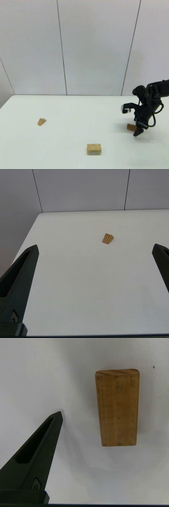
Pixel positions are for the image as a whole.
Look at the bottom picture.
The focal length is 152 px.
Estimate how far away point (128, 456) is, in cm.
21.9
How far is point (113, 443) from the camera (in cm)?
17.0
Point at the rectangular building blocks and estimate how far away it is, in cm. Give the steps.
Position in the image: (117, 407)
Edges: (98, 408), (138, 406)
Span in pixels = √((138 - 98)² + (408 - 406)²) = 40 px
Real span ≈ 3.9 cm
Distance from the camera = focal length · real span / span in pixels = 152 · 3.9 / 40 = 14.8 cm
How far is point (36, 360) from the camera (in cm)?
15.5
